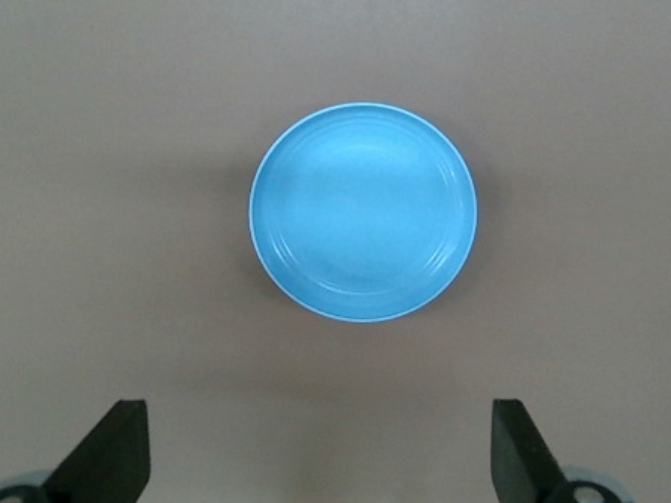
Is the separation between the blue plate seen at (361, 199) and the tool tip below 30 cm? no
